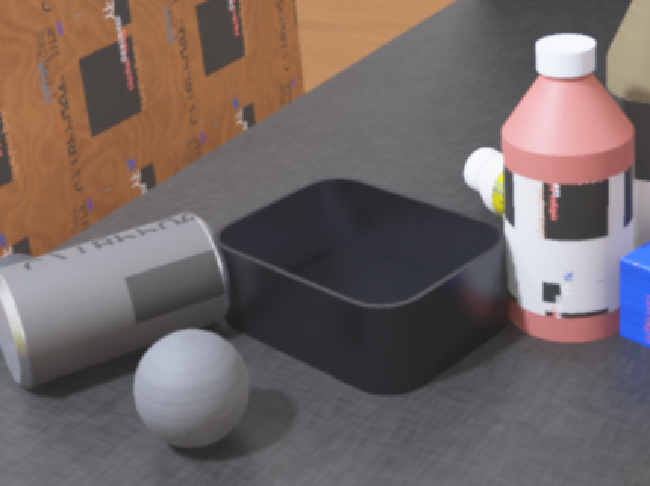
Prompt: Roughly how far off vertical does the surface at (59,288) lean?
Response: 52 deg

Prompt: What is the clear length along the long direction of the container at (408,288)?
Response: 142 mm

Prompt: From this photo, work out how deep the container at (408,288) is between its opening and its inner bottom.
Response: 50 mm

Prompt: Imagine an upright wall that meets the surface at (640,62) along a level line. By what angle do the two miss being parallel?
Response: 23 deg

